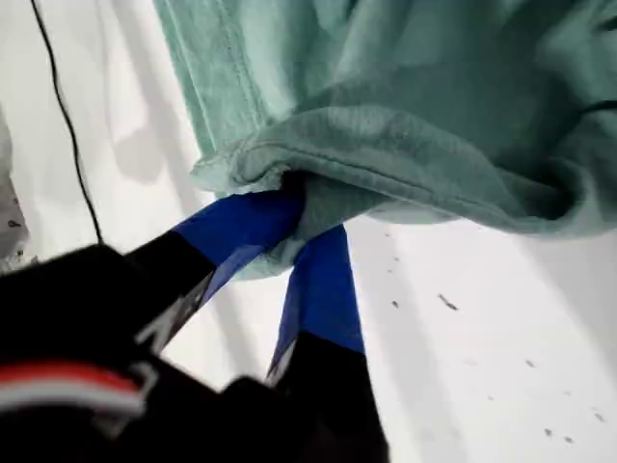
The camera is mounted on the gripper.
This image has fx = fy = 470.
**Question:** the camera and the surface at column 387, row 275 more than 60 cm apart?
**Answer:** no

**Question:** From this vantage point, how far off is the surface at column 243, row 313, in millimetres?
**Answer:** roughly 375 mm

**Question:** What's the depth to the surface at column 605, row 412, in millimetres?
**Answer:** roughly 210 mm

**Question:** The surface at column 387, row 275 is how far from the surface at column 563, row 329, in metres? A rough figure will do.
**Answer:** roughly 0.09 m

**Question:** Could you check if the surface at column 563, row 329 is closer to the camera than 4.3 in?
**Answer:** no

